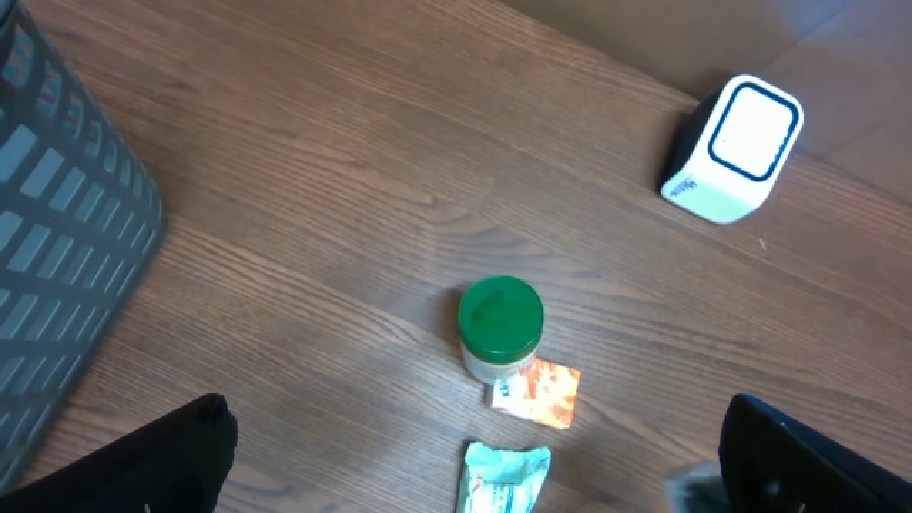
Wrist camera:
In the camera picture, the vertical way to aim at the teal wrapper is down.
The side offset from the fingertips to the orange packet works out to 6.7 cm to the right.
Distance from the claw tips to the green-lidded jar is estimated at 26.3 cm.
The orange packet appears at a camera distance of 40.4 cm.
